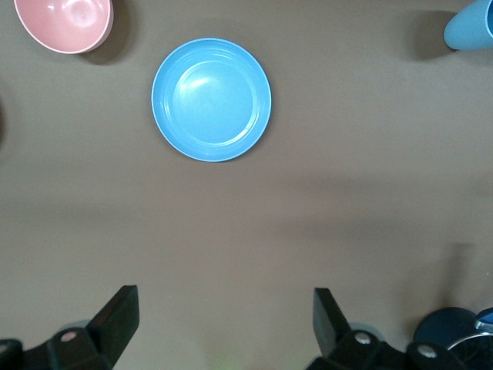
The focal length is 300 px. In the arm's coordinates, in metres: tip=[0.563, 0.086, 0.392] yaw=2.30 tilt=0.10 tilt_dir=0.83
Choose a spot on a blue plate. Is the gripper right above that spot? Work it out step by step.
Blue plate: pixel (212, 99)
Going straight down, the gripper lands at: (238, 172)
Offset right in the image ≈ -0.041 m
Offset up in the image ≈ 0.130 m
Image right, in the arm's axes = (cos(yaw), sin(yaw)) = (cos(2.30), sin(2.30)) = (-0.666, 0.746)
Image up, in the arm's axes = (-sin(yaw), cos(yaw)) = (-0.746, -0.666)
Move = offset right × image right + offset up × image up = -0.041 × (-0.666, 0.746) + 0.130 × (-0.746, -0.666) = (-0.070, -0.117) m
Target = tip + move = (0.563, 0.086) + (-0.070, -0.117) = (0.493, -0.031) m
Length of the move = √((-0.070)² + (-0.117)²) = 0.136 m
Lined up (within 0.02 m)? 0.136 ≥ 0.02, so no
